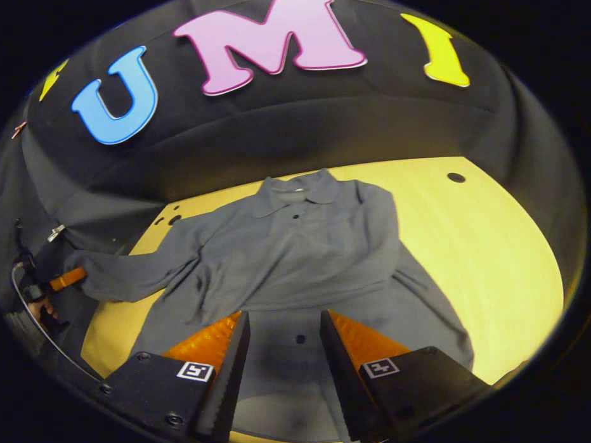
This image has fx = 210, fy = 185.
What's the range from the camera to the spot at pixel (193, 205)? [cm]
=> 60.9 cm
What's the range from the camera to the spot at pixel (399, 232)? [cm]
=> 33.3 cm
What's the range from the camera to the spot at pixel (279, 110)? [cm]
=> 39.5 cm
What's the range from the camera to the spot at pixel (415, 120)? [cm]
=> 40.3 cm
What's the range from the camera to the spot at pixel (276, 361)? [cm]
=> 19.8 cm
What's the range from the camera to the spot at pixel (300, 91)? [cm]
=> 35.6 cm
